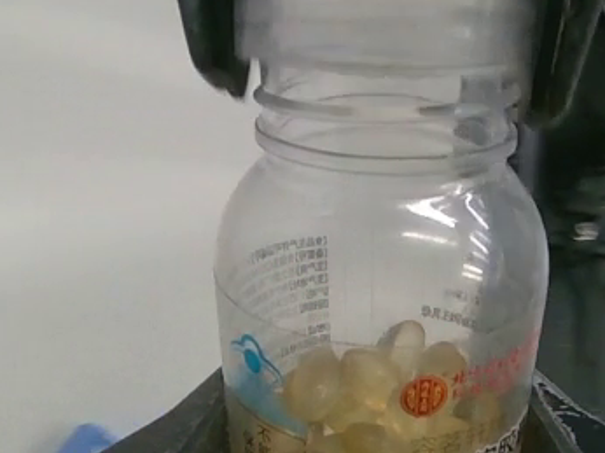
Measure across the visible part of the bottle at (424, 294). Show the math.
True span ≈ 5.0 cm
Endpoints: (218, 280), (542, 303)
Span in pixels = √((542 - 218)² + (303 - 280)²) = 325 px
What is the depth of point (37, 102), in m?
0.512
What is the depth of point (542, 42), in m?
0.092
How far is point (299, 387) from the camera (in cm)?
9.7
